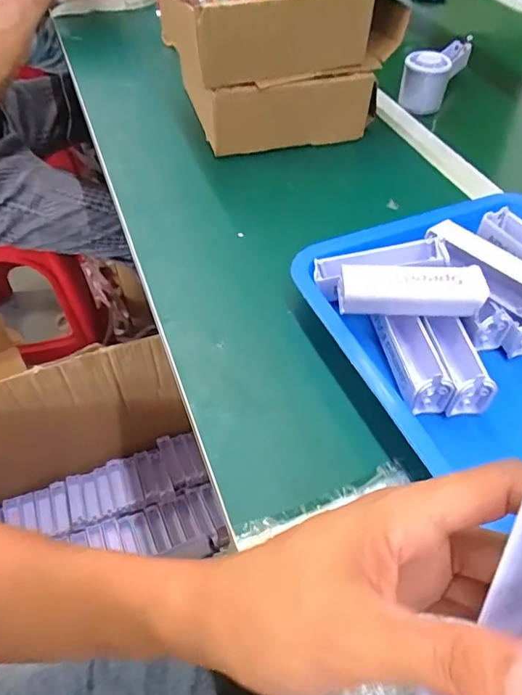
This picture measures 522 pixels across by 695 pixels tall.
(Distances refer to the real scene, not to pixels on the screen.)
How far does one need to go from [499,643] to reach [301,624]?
0.06 metres

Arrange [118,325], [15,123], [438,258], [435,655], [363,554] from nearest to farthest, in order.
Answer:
[435,655] < [363,554] < [438,258] < [15,123] < [118,325]

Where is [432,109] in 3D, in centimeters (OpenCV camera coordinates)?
(23.5, -32.6, 68.9)

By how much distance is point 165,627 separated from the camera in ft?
0.63

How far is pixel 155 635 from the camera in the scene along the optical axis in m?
0.20

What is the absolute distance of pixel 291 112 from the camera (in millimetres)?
559

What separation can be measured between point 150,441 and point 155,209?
1.923 ft

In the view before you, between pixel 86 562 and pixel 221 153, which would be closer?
pixel 86 562

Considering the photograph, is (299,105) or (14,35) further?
(14,35)

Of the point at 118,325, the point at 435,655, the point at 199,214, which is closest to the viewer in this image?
the point at 435,655

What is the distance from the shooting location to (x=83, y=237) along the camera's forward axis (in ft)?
2.98

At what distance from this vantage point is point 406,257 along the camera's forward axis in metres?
0.40

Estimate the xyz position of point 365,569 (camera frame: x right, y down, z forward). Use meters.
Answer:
(0.037, 0.078, 0.177)

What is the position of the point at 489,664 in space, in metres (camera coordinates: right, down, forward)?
(0.068, 0.094, 0.149)

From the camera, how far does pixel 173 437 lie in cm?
100.7

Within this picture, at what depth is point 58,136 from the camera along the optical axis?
106.6 centimetres

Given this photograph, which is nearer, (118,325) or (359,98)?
(359,98)

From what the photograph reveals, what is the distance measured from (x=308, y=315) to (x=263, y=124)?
23.3cm

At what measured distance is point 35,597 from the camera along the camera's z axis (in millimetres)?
248

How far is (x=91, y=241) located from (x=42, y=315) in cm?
62.0

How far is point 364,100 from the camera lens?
0.58m

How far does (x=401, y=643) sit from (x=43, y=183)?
92.7 centimetres

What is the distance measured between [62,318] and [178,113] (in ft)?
2.87
